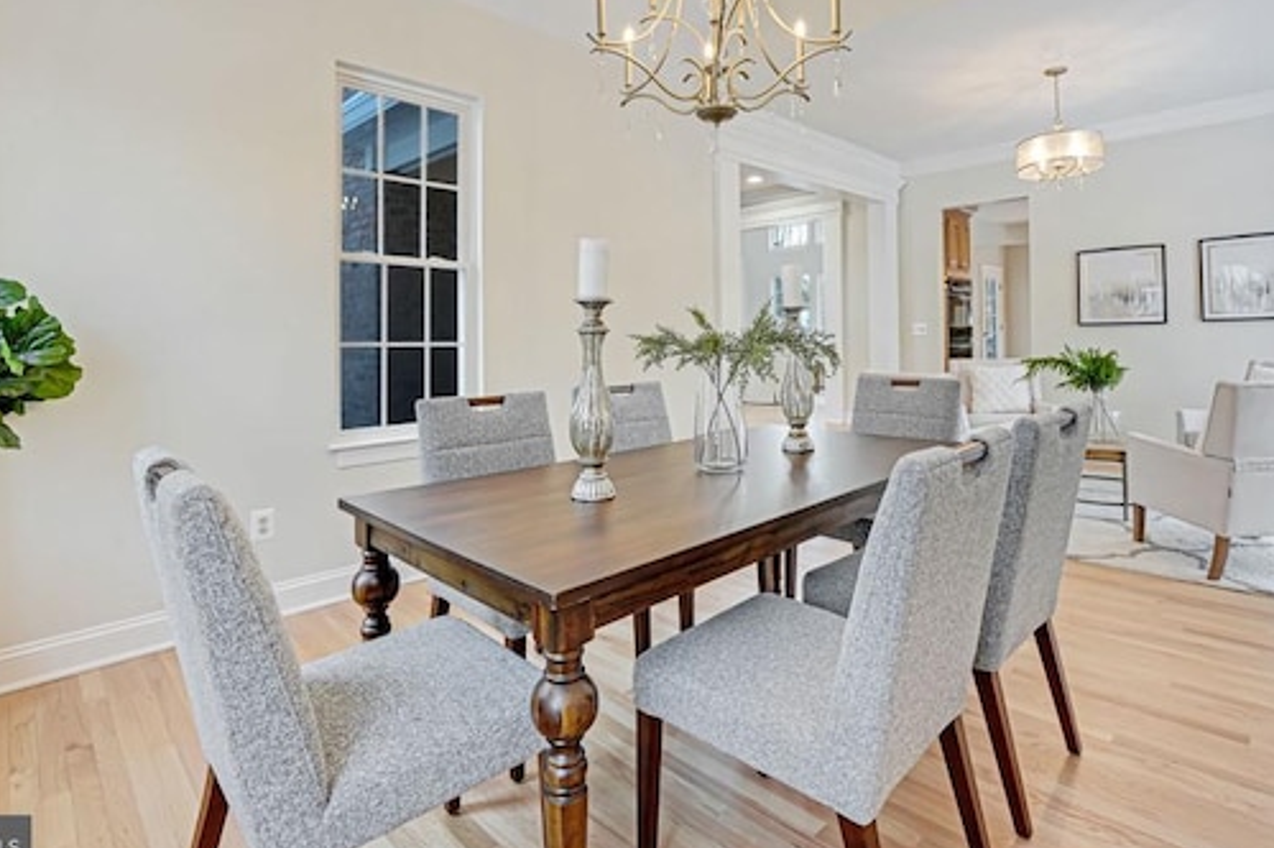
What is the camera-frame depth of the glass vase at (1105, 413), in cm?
450.4
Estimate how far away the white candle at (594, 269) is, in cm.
163.0
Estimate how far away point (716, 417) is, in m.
1.993
